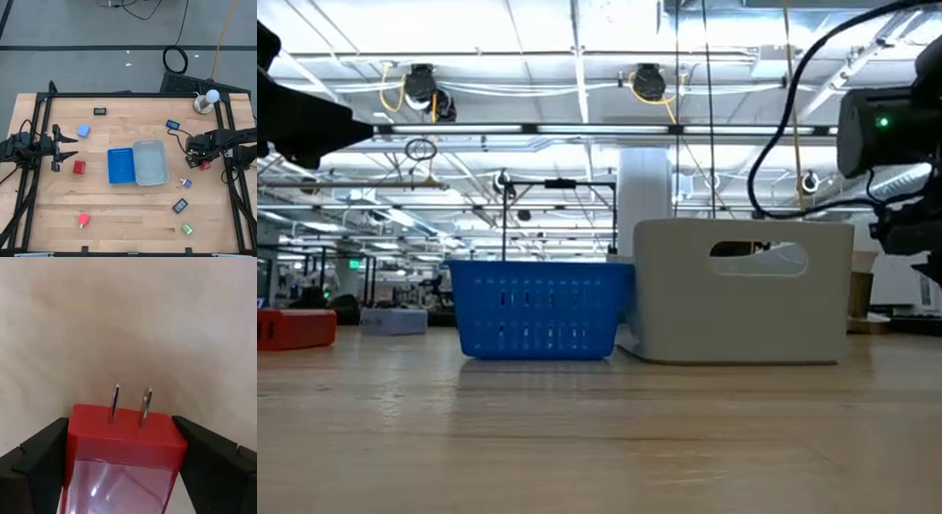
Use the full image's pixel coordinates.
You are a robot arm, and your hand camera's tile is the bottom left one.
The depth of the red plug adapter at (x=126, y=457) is 8.4 cm.
